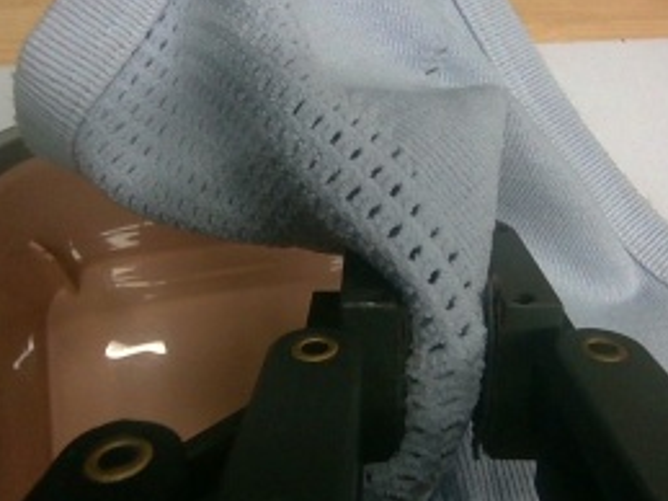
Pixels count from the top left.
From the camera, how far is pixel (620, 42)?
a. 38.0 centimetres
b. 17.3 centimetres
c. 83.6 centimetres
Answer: a
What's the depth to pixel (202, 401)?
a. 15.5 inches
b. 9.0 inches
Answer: b
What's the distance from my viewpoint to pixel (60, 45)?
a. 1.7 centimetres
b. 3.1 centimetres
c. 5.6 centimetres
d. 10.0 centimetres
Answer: d
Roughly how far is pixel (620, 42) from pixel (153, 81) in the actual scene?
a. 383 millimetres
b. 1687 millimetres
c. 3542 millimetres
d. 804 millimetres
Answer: a
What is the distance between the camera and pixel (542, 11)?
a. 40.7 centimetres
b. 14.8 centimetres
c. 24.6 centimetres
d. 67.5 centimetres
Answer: a
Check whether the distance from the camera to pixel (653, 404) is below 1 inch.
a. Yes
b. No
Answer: b
